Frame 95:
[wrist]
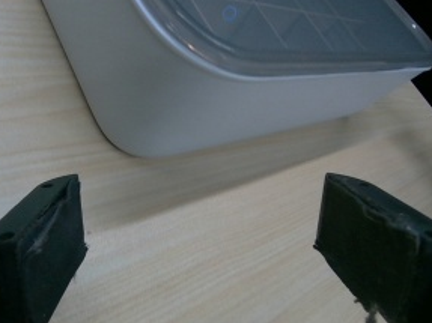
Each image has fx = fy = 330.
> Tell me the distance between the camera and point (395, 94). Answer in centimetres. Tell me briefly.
In camera coordinates, point (395, 94) has a depth of 50.3 cm.
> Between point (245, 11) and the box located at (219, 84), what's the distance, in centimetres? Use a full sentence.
As the crow flies, point (245, 11) to the box located at (219, 84) is 10.9 cm.
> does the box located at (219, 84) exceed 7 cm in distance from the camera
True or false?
True
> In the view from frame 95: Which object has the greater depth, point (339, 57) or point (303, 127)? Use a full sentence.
Out of point (339, 57) and point (303, 127), the one further from the camera is point (303, 127).
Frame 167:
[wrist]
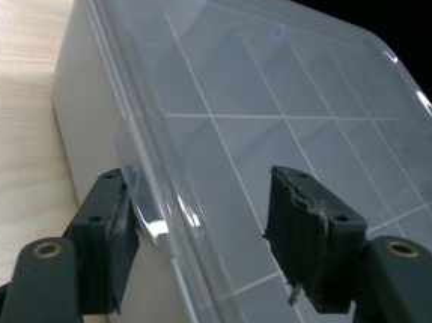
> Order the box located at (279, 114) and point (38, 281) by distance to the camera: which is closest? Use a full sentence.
Between the box located at (279, 114) and point (38, 281), the one closer to the camera is point (38, 281).
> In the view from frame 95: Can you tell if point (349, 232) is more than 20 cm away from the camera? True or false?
False
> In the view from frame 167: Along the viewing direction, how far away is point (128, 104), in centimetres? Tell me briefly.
Point (128, 104) is at a depth of 8.8 cm.
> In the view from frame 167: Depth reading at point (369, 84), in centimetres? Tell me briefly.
The camera's distance to point (369, 84) comes out to 30.6 cm.
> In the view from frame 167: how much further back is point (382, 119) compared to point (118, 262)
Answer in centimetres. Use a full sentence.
The depth gap between point (118, 262) and the farther point (382, 119) is 21.8 cm.
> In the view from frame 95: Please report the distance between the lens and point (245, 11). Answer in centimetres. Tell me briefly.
Measured from the camera, point (245, 11) is 21.6 cm away.
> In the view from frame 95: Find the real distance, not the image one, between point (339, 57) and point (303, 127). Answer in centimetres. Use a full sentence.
The actual distance between point (339, 57) and point (303, 127) is close to 11.8 cm.
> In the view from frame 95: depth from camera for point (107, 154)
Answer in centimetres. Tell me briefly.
Looking through the camera, point (107, 154) is about 17.1 cm away.
